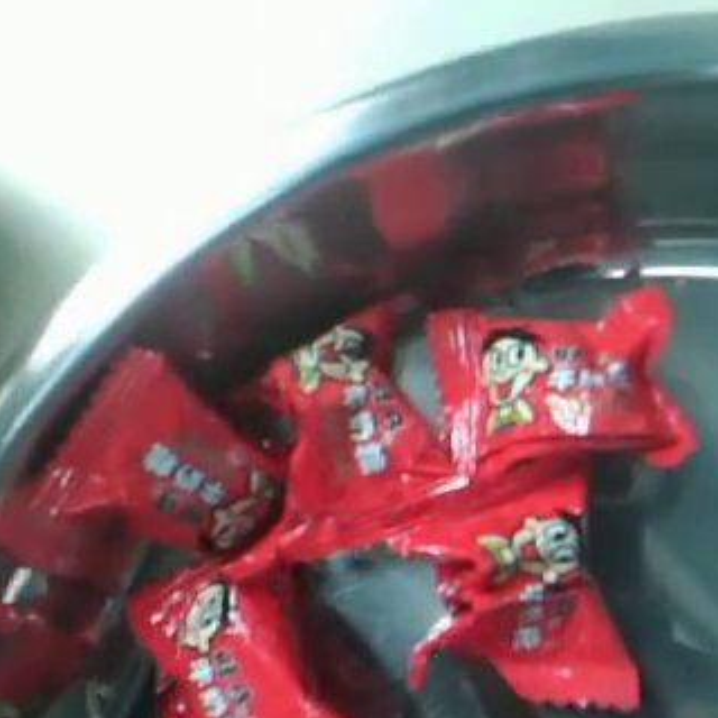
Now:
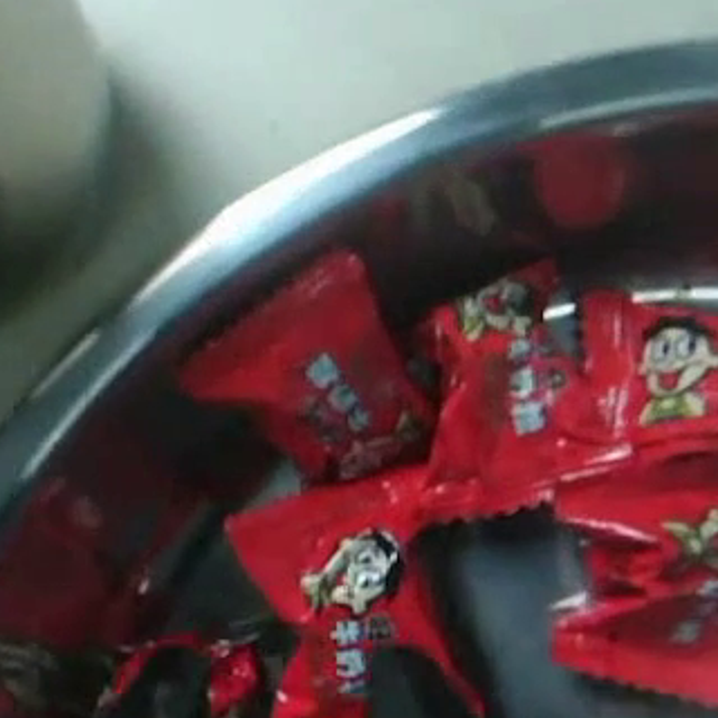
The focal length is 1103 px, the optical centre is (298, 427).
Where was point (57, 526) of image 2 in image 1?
out of view
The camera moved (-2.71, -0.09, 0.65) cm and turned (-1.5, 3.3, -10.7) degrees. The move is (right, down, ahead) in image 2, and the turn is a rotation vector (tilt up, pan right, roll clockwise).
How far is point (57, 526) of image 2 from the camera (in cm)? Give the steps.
In image 1: out of view, so can't triangulate
Depth ≈ 15.0 cm
